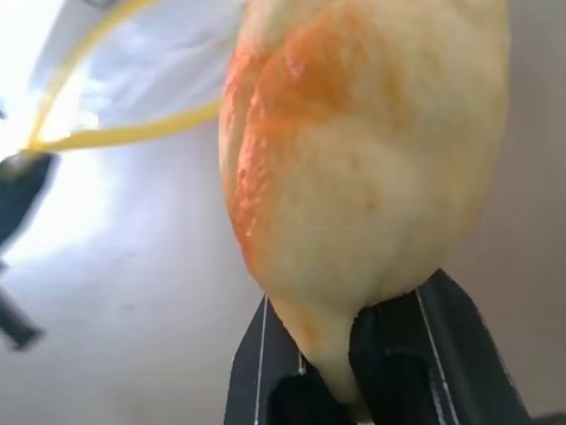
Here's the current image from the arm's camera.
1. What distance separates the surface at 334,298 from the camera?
5.8cm.
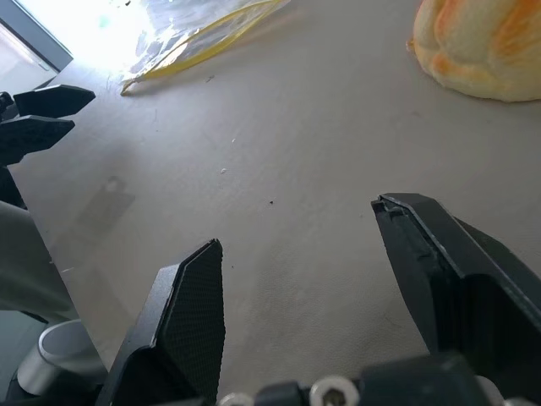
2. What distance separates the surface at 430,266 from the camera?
6.4cm.
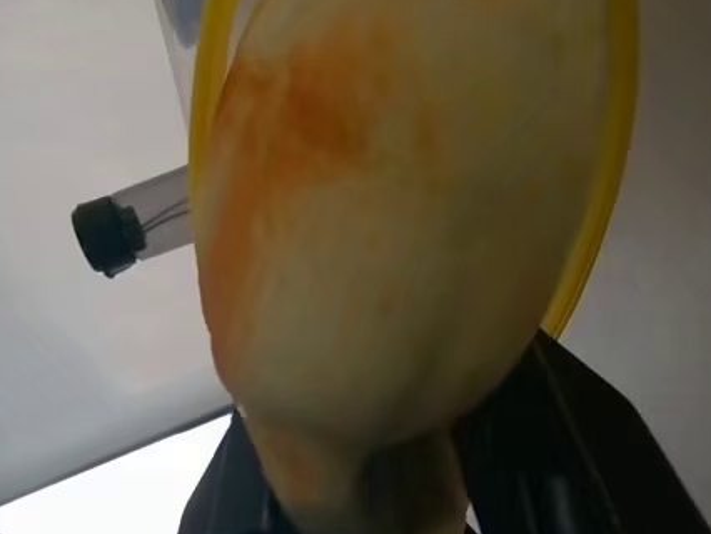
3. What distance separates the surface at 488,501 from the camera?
6.3cm.
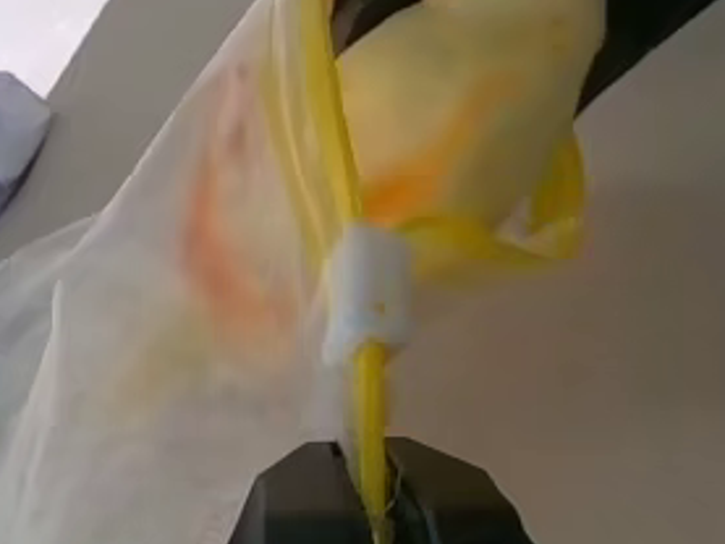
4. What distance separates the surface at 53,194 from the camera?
52.3cm.
